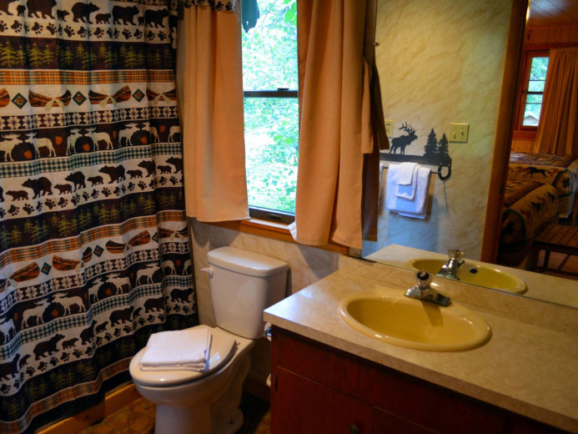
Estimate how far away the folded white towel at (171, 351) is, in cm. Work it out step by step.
Endpoints: (144, 348), (210, 350)
Actual size ~ 28.3 cm
Size in the image = sqrt((210 - 144)**2 + (350 - 348)**2) = 66 px
Focal length ~ 450 px
Distance from the camera = focal length * actual size / size in the image = 450 * 28.3 / 66 = 193.0 cm
